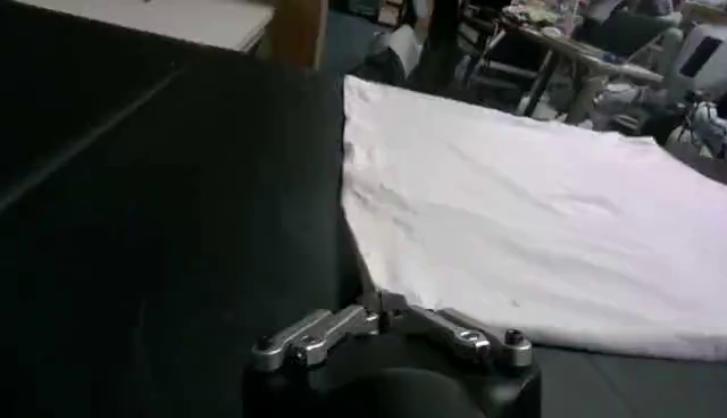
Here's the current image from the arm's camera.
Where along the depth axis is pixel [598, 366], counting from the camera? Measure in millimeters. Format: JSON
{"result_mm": 245}
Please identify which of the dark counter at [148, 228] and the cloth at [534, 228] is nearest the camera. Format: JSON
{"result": "dark counter"}
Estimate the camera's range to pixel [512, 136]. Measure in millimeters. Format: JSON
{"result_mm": 548}
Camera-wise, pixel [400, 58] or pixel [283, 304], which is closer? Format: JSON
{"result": "pixel [283, 304]"}
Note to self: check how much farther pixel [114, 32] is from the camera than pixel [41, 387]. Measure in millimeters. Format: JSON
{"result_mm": 382}
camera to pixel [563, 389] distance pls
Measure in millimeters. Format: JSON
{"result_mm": 226}
